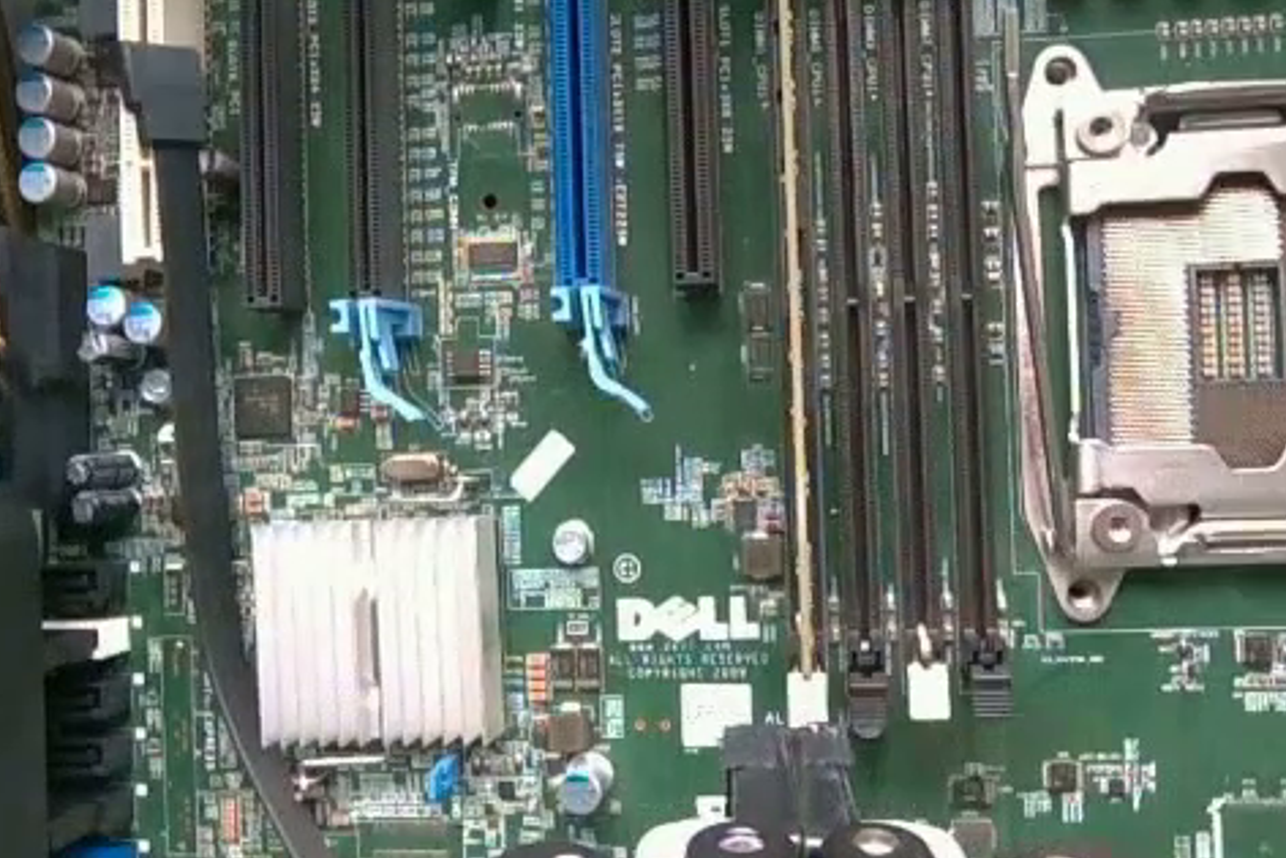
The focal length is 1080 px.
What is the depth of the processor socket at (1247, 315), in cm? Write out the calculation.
Actual size ≈ 8.3 cm
Edges: (1238, 83), (1257, 562)
Size in pixels = √((1257 − 1238)² + (562 − 83)²) = 479 px
Depth = focal length × actual size ÷ size in pixels = 1080 × 8.3 ÷ 479 = 18.7 cm
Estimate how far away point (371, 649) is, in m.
0.196
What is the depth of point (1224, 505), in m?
0.185
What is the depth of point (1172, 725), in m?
0.190
